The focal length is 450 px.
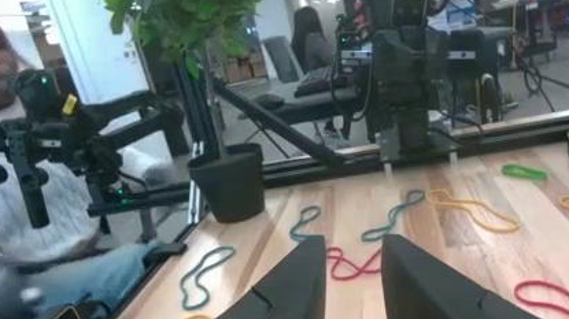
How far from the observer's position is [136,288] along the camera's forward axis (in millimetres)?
556

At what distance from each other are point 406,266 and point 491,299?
18 mm

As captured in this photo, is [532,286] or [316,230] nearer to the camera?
[532,286]

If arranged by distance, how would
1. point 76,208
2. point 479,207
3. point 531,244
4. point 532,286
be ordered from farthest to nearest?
point 76,208, point 479,207, point 531,244, point 532,286

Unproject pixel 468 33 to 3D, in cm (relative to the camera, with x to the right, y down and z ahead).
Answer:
(24.0, -16.5, 57.3)

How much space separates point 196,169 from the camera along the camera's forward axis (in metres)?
0.658

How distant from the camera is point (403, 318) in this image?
8.6cm

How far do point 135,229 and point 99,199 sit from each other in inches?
3.46

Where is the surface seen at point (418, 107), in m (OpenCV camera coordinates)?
(0.221, -0.085, 0.723)

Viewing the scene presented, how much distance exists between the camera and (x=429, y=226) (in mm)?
523

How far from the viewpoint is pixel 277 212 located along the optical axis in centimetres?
68.5

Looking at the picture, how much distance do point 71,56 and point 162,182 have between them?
12.175ft

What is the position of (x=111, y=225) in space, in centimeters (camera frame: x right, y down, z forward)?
(-33.8, 13.0, 89.5)

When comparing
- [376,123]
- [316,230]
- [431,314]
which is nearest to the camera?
[431,314]

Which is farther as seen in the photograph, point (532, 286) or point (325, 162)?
point (325, 162)

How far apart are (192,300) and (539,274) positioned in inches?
13.90

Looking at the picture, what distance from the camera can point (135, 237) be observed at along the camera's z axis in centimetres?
85.6

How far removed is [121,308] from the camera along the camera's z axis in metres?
0.516

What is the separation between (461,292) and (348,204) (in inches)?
22.84

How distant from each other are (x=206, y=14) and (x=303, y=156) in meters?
0.344

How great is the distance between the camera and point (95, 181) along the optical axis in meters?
0.868

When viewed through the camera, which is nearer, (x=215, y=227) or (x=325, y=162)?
(x=215, y=227)

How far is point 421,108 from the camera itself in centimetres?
72.4
